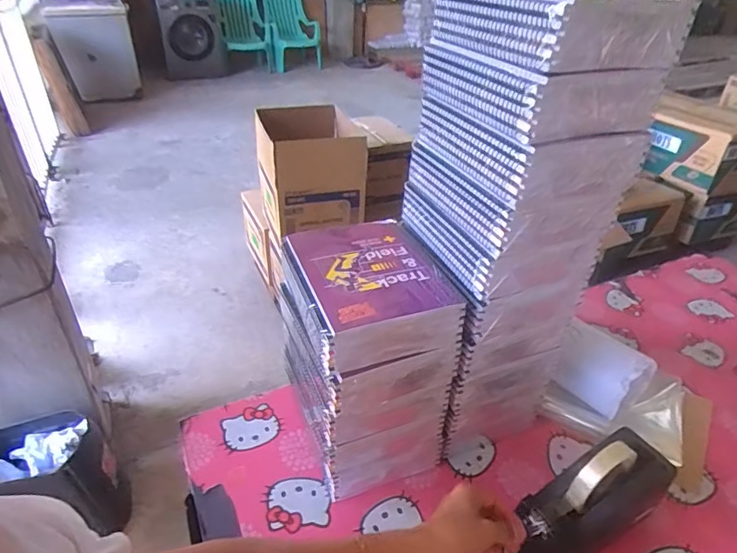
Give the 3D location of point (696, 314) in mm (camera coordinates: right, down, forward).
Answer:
(675, 78, 1018)

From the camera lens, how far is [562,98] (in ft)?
1.418

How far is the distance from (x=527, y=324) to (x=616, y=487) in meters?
0.209

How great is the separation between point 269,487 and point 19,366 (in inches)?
42.76

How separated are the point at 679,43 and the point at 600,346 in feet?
1.425

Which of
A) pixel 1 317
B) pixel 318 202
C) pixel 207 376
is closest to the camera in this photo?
pixel 1 317

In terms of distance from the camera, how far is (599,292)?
1.068 metres

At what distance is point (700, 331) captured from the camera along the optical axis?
980 millimetres

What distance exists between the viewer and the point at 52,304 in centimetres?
134.8

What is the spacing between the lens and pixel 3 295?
4.061 feet

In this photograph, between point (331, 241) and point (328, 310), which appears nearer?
point (328, 310)

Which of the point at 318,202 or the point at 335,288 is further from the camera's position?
the point at 318,202

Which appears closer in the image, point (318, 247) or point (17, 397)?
point (318, 247)

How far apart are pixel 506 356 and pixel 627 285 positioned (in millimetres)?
621

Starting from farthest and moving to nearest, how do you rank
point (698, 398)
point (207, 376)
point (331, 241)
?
point (207, 376)
point (698, 398)
point (331, 241)

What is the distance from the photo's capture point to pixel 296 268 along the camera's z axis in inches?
22.44

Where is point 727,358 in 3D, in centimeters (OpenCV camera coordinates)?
(65.6, 15.0, 90.3)

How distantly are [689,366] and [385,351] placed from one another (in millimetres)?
676

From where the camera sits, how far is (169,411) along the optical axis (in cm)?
193.1

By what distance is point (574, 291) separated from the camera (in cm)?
59.4

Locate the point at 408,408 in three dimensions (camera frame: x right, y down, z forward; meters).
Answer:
(0.048, 0.157, 0.591)

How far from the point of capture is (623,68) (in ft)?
1.478

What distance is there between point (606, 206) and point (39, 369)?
4.902 feet
